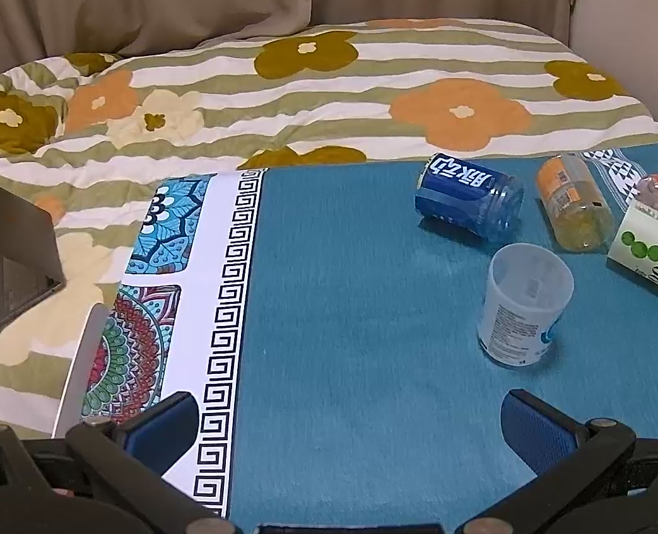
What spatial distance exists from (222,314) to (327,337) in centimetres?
9.5

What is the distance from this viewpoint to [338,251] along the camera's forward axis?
434 millimetres

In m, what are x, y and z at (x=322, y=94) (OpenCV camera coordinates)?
(-0.016, -0.380, 0.992)

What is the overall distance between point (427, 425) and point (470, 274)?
5.77 inches

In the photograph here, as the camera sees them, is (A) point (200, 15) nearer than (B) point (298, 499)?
No

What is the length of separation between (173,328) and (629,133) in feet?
2.913

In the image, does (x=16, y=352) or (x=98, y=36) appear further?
(x=98, y=36)

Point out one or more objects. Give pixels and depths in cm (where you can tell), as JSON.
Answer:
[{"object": "teal tablecloth", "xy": [358, 325], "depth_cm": 37.8}, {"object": "floral quilt", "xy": [295, 104], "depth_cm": 98.0}, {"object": "translucent white cup", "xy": [525, 306]}, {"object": "half-open laptop", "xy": [8, 256], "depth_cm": 61.8}]

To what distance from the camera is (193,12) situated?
4.261 feet

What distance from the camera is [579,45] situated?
1290mm

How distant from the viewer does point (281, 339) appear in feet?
1.231

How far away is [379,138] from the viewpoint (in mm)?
873

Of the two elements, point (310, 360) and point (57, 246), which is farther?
point (57, 246)

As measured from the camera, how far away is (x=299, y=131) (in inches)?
36.00

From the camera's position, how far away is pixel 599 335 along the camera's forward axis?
34.4cm

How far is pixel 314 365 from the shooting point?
357 mm

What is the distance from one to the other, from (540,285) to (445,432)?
0.410 feet

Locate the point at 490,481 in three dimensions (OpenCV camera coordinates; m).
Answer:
(0.108, 0.144, 0.281)
